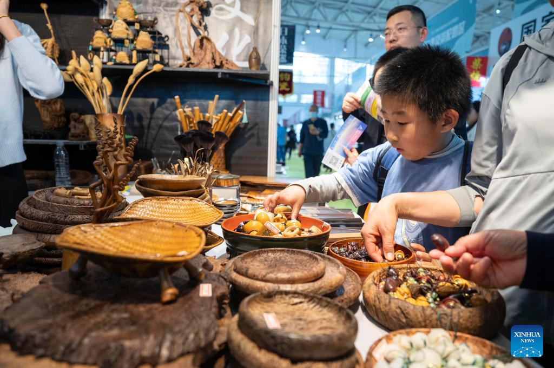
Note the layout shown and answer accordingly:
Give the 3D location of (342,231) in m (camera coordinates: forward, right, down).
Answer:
(1.58, 0.29, 0.21)

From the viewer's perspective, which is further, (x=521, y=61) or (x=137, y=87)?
(x=137, y=87)

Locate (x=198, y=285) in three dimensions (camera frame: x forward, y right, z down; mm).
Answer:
(763, -166, 214)

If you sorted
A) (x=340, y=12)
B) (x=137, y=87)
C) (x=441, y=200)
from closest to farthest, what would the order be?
(x=441, y=200) → (x=137, y=87) → (x=340, y=12)

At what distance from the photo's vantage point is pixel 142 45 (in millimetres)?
3023

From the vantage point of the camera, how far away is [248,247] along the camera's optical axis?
1.07 m

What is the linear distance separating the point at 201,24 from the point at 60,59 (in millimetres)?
1296

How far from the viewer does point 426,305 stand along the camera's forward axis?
0.83 meters

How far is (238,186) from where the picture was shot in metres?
2.54

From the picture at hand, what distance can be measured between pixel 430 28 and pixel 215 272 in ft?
26.5

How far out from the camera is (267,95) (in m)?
3.49

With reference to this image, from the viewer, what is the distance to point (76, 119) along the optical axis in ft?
9.75

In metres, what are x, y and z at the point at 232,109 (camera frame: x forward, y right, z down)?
(3.46, -0.43, -0.71)

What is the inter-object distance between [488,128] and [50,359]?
47.5 inches

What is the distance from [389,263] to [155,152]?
9.48 feet

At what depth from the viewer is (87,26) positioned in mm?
3236

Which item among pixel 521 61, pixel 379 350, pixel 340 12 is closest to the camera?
pixel 379 350

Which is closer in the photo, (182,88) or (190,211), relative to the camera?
(190,211)

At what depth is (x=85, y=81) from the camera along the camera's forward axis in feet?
9.25

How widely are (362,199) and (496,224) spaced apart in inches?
34.2

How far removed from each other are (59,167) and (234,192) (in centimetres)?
149

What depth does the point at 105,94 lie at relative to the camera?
2877 mm

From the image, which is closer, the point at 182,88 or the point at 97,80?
the point at 97,80
